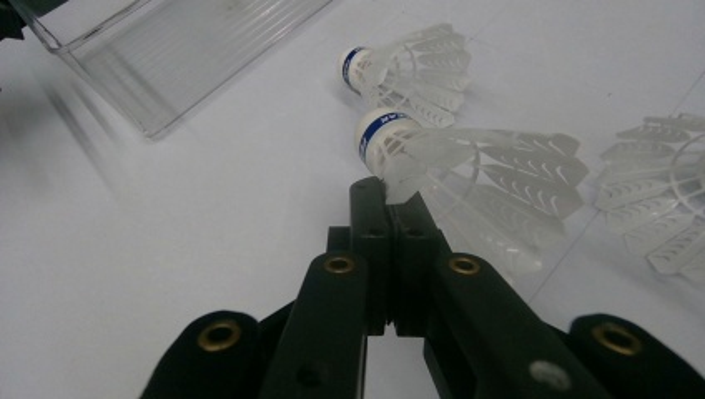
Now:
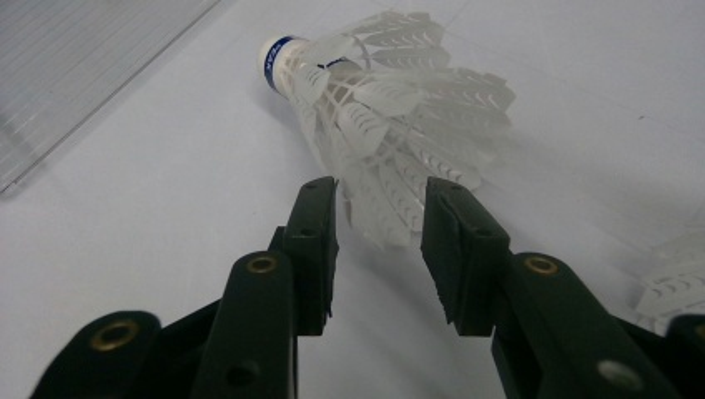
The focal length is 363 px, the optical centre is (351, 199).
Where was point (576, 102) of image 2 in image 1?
[563, 84]
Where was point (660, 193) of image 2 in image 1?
[617, 139]
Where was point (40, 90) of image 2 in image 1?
[179, 72]
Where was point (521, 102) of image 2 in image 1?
[524, 83]
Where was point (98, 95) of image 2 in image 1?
[221, 76]
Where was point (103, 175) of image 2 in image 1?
[226, 125]
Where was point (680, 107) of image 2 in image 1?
[635, 88]
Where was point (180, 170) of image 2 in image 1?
[282, 122]
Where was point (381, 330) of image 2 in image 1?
hidden
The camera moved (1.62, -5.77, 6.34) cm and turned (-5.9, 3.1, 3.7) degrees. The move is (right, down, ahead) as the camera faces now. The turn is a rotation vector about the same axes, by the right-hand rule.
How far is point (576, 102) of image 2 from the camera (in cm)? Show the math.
Match in image 1: (563, 84)
Lens distortion: small
Corrected for the turn = (563, 84) rotated by (5.9, -3.1, -3.7) degrees = (536, 32)
Parallax in y = 32 - 102 = -70 px
Pixels from centre = 32 - 199 = -167 px
Depth = (focal length × move down - pixels from centre × move ahead) / parallax = (363 × (-5.77) - (-167) × 6.34) / (-70) = (-2094.51 - (-1058.78)) / (-70) = -1035.73 / (-70) = 14.8 cm
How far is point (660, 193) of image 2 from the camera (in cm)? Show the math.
Match in image 1: (617, 139)
Lens distortion: small
Corrected for the turn = (617, 139) rotated by (5.9, -3.1, -3.7) degrees = (588, 86)
Parallax in y = 86 - 193 = -107 px
Pixels from centre = 86 - 199 = -113 px
Depth = (focal length × move down - pixels from centre × move ahead) / parallax = (363 × (-5.77) - (-113) × 6.34) / (-107) = (-2094.51 - (-716.42)) / (-107) = -1378.09 / (-107) = 12.9 cm
